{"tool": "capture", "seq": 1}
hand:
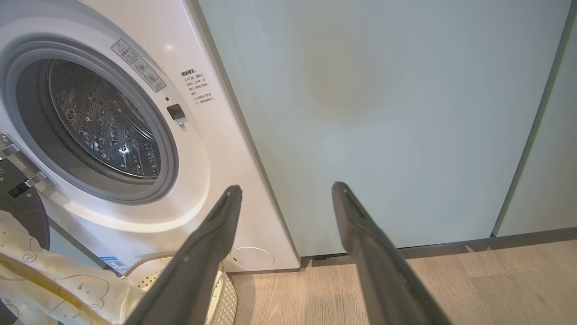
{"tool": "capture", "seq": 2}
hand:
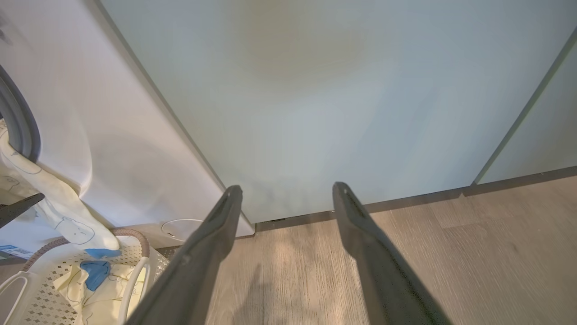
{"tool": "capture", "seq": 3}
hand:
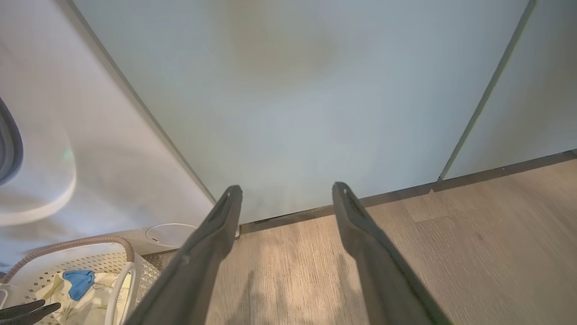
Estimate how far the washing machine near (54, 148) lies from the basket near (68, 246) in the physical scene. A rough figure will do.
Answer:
0.26 m
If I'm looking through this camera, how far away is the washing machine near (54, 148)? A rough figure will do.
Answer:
0.26 m
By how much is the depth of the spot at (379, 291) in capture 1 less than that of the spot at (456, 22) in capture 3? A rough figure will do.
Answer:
0.14 m
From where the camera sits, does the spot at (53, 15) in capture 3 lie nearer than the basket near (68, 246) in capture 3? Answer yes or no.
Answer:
yes
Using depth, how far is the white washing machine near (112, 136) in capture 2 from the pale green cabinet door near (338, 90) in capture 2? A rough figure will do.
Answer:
0.25 m
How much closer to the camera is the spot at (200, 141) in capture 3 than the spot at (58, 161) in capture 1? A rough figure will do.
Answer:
0.18 m
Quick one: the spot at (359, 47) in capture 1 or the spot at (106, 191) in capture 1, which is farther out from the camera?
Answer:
the spot at (106, 191) in capture 1
